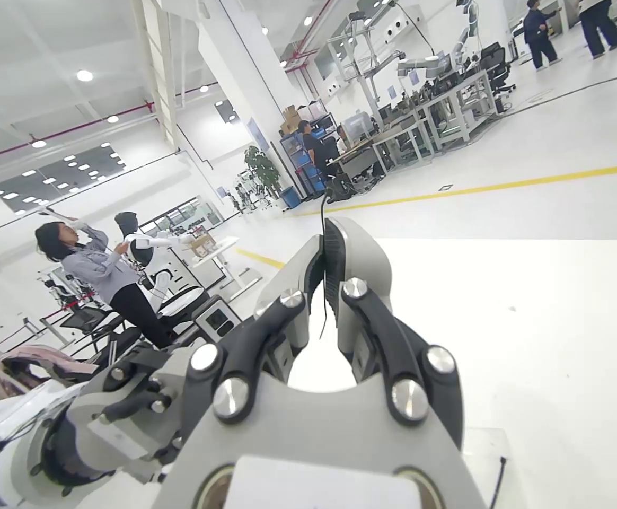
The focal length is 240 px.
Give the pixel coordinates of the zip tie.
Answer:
(323, 208)

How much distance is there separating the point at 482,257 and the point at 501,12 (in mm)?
6539

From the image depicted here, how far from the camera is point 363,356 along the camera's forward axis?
8.4 centimetres

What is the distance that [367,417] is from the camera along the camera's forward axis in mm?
59

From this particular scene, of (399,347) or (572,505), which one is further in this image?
(572,505)

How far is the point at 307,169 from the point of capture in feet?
15.94

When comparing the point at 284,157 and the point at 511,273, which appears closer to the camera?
the point at 511,273

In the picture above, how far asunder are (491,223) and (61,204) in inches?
315.76

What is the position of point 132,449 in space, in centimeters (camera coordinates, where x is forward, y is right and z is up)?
(18.8, -12.1, -13.4)

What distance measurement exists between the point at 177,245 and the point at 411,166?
366.0 centimetres

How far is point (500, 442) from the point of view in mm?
248

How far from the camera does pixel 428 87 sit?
10.656 ft

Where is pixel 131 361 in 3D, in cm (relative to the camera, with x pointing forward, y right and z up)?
(16.4, -11.0, -6.5)

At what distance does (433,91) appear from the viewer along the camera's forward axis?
10.417ft

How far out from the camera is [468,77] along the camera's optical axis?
3226mm

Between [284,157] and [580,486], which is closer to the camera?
[580,486]

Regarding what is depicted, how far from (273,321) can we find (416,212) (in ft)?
8.66

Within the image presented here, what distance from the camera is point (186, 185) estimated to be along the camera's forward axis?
662.7cm
